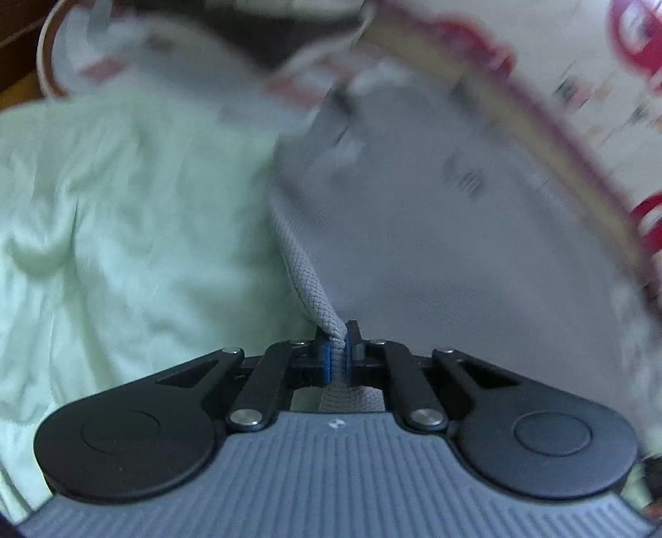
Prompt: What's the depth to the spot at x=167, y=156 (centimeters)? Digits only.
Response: 22.2

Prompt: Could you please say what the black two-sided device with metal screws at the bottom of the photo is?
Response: A robotic gripper

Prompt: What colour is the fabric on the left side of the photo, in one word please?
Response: Green

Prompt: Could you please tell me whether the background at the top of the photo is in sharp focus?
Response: No, the background at the top looks blurry.

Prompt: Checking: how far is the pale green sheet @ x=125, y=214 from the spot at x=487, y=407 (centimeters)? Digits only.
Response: 23.8

